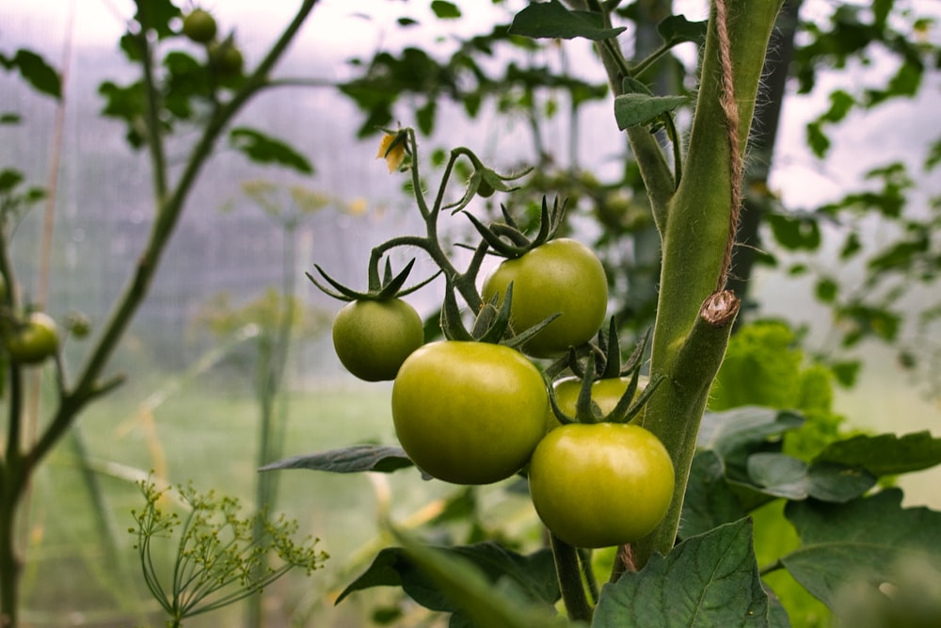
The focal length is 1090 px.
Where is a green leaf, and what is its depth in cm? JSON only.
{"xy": [349, 459], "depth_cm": 48.4}
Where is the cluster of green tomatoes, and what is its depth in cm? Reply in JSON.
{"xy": [518, 402], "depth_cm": 38.1}
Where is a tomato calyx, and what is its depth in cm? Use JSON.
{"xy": [375, 286], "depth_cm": 44.6}
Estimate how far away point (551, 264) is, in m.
0.428
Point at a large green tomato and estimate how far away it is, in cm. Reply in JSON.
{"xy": [470, 410], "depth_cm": 37.6}
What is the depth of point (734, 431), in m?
0.574
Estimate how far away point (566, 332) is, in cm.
43.5
